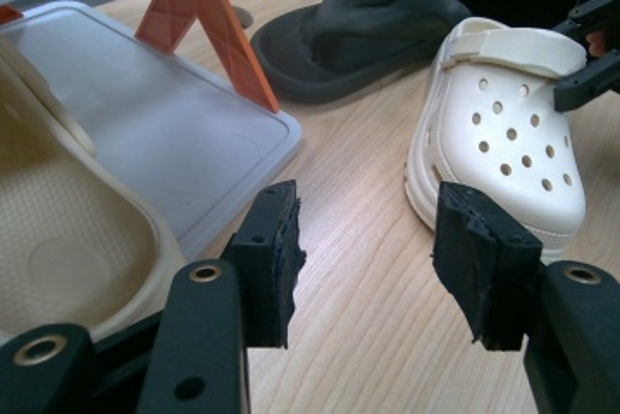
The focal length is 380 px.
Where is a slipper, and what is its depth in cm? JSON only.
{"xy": [491, 144], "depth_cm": 23.5}
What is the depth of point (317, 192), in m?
0.267
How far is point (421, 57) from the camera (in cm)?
37.5
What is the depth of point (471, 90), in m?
0.258
